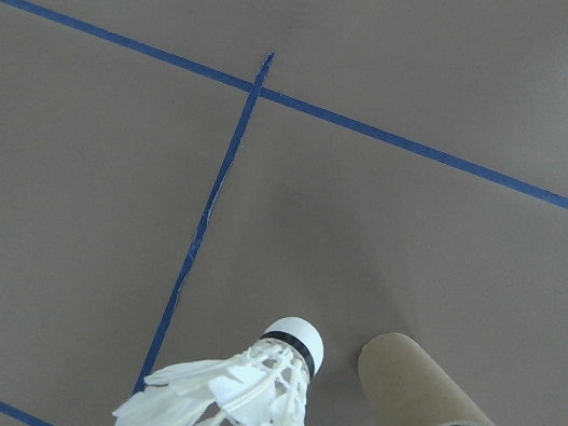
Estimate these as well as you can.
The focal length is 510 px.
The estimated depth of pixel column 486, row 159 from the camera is 49.1 cm.
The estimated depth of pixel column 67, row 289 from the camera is 51.2 cm.
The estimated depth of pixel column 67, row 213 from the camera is 51.6 cm.
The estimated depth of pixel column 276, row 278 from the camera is 49.8 cm.
